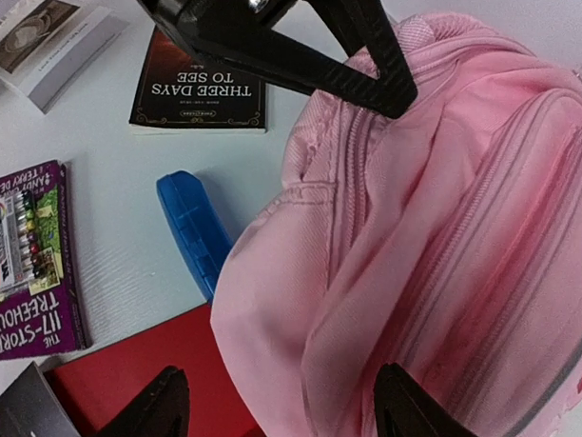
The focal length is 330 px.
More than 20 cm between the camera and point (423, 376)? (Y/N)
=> N
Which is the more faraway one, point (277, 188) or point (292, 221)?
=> point (277, 188)
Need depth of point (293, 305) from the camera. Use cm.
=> approx. 10.8 cm
